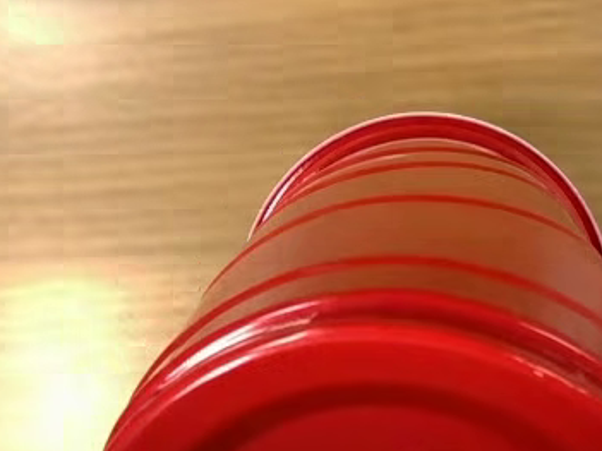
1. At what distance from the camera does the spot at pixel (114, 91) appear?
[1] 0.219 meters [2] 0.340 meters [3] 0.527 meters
1
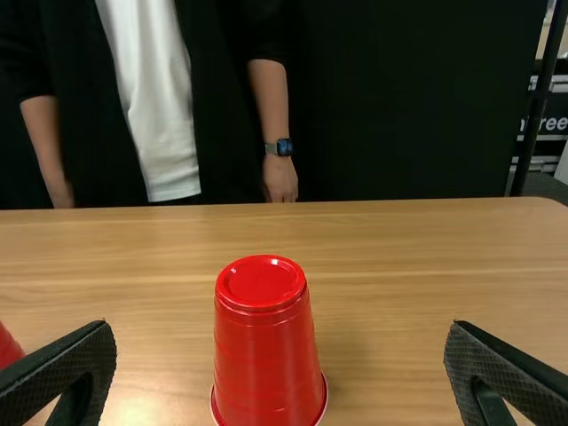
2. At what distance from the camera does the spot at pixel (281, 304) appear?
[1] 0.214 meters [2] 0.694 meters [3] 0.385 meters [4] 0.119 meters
1
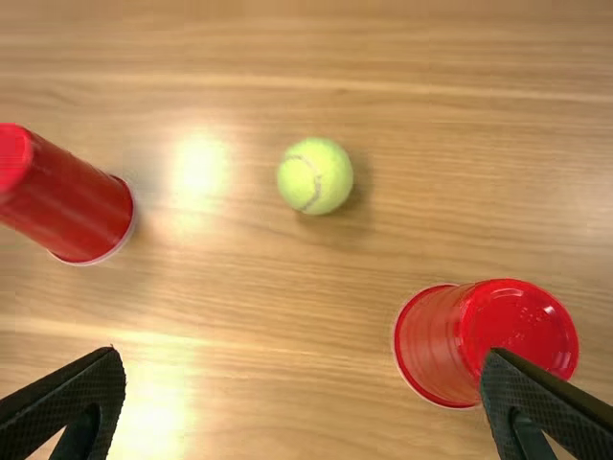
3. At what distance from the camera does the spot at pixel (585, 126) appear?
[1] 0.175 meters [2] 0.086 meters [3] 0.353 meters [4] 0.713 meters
3
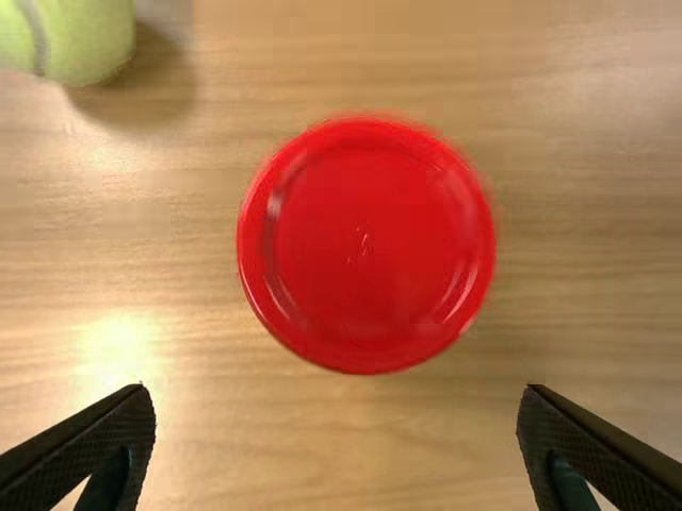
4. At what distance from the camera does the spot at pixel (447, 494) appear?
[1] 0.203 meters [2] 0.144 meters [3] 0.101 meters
1
